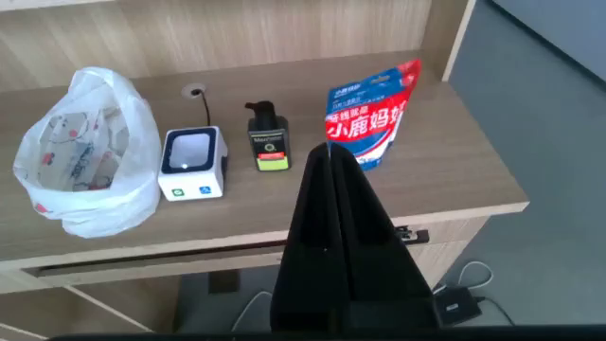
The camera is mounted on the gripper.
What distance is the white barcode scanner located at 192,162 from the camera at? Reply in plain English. The distance between the lens and the white barcode scanner located at 192,162 is 506 millimetres.
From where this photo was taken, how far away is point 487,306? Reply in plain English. The z-distance from the camera to point 487,306 is 1304 millimetres.
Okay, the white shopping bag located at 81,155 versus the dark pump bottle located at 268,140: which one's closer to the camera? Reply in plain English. Of the white shopping bag located at 81,155 and the dark pump bottle located at 268,140, the lower depth value goes to the dark pump bottle.
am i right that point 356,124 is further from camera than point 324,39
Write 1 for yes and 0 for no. 0
